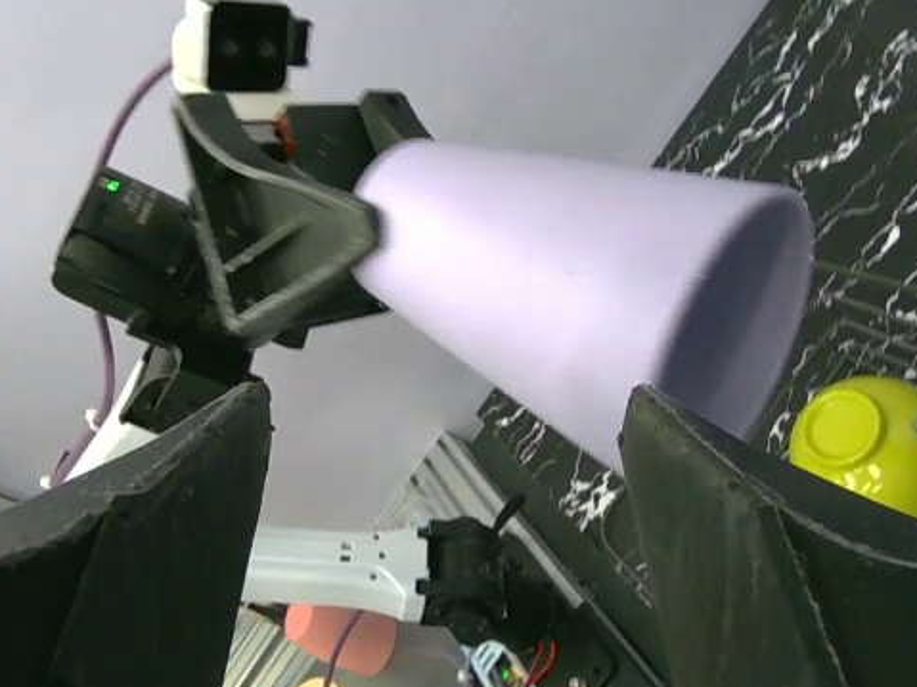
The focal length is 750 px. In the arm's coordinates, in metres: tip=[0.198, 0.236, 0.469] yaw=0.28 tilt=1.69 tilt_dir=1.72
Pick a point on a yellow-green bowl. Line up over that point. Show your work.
Yellow-green bowl: pixel (854, 439)
Spot straight below the gripper: below the picture
Error right in the picture ≈ -0.010 m
Error up in the picture ≈ 0.200 m
Picture right, in the arm's axes = (cos(yaw), sin(yaw)) = (cos(0.28), sin(0.28)) = (0.961, 0.276)
Picture up, in the arm's axes = (-sin(yaw), cos(yaw)) = (-0.276, 0.961)
Move = error right × picture right + error up × picture up = -0.010 × (0.961, 0.276) + 0.200 × (-0.276, 0.961) = (-0.065, 0.189) m
New position = tip + move = (0.198, 0.236) + (-0.065, 0.189) = (0.133, 0.425) m
Distance to move = √((-0.065)² + 0.189²) = 0.200 m
Lined up before moving (within 0.02 m)? 0.200 ≥ 0.02, so no
